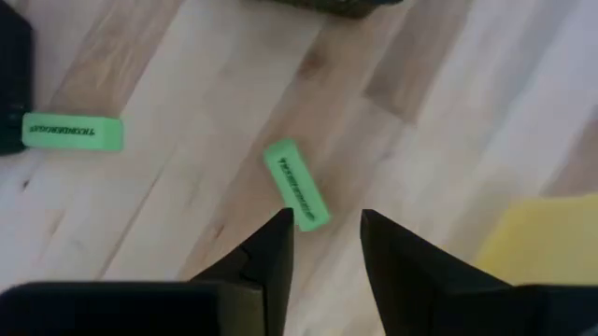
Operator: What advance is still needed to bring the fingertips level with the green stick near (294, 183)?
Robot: Approx. 71 millimeters.
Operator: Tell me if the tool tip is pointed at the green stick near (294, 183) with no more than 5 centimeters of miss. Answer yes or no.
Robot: Yes
